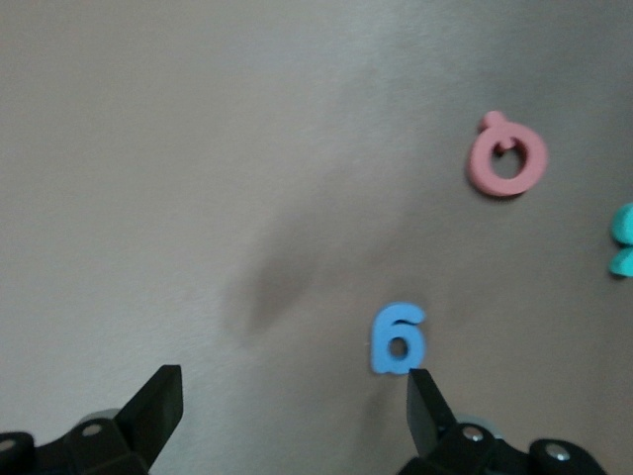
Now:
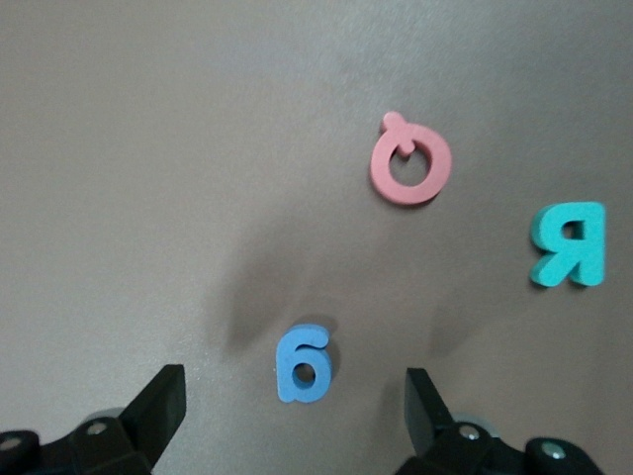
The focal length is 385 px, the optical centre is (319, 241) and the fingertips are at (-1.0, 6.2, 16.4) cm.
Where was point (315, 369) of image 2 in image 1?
[409, 343]
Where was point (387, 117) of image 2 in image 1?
[488, 115]
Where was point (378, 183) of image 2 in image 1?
[478, 175]
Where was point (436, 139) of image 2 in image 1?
[533, 137]
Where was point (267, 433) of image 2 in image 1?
[357, 403]
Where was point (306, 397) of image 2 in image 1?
[399, 369]
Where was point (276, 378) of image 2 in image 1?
[369, 352]
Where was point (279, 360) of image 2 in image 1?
[376, 334]
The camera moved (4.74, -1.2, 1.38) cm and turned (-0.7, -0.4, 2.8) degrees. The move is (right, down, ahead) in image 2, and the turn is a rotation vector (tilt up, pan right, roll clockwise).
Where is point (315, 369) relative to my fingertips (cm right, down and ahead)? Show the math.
In image 1: (409, 343)
Lens distortion: small
With the camera's turn undone = (409, 343) rotated by (0.7, 0.4, -2.8) degrees = (416, 334)
Disparity in x = 416 - 315 = 101 px
Pixels from centre = 416 - 319 = 97 px
Depth = (focal length * move right - pixels from centre * move ahead) / disparity = (385 * 4.74 - 97 * 1.38) / 101 = (1824.9 - 133.86) / 101 = 1691.04 / 101 = 16.7 cm
Right of the camera = (x - centre x) * depth / focal length = (315 - 319) * 16.7 / 385 = -0.2 cm
Down from the camera = (y - centre y) * depth / focal length = (369 - 241) * 16.7 / 385 = 5.6 cm
Offset = (right, down, depth) - fingertips = (-0.2, 5.6, 16.7) - (-1.0, 6.2, 16.4) = (0.8, -0.6, 0.3) cm
Would the fingertips close on that exact spot? yes
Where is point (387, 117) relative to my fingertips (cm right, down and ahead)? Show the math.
In image 1: (488, 115)
Lens distortion: small
With the camera's turn undone = (488, 115) rotated by (0.7, 0.4, -2.8) degrees = (485, 101)
Disparity in x = 485 - 387 = 98 px
Pixels from centre = 485 - 319 = 166 px
Depth = (focal length * move right - pixels from centre * move ahead) / disparity = (385 * 4.74 - 166 * 1.38) / 98 = (1824.9 - 229.08) / 98 = 1595.82 / 98 = 16.3 cm
Right of the camera = (x - centre x) * depth / focal length = (387 - 319) * 16.3 / 385 = 2.9 cm
Down from the camera = (y - centre y) * depth / focal length = (117 - 241) * 16.3 / 385 = -5.2 cm
Offset = (right, down, depth) - fingertips = (2.9, -5.2, 16.3) - (-1.0, 6.2, 16.4) = (3.9, -11.4, -0.1) cm
Would the fingertips close on that exact spot? no
